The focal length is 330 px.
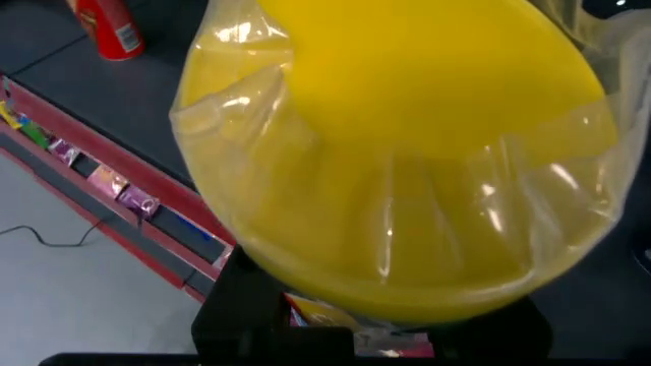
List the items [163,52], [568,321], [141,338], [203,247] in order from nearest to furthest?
[568,321] < [163,52] < [203,247] < [141,338]

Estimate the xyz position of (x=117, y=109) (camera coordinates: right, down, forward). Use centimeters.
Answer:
(-26.6, -9.7, 43.1)

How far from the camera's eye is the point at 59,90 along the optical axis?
1.480 feet

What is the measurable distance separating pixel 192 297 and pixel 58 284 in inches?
20.58

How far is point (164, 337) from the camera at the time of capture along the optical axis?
1.14 m

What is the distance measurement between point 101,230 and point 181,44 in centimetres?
105.1

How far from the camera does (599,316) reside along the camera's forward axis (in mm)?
291

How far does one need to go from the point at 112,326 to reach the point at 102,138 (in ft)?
3.46

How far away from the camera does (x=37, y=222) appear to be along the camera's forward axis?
1344 mm

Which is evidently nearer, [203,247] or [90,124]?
[90,124]

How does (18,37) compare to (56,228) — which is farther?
(56,228)

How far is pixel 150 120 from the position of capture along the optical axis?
1.381 feet

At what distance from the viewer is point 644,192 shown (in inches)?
14.72

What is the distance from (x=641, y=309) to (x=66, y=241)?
164.3 cm

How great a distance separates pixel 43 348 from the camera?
113.6 centimetres

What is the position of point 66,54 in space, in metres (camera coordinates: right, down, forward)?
(-0.389, -0.198, 0.504)

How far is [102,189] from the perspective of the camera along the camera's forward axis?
854 millimetres
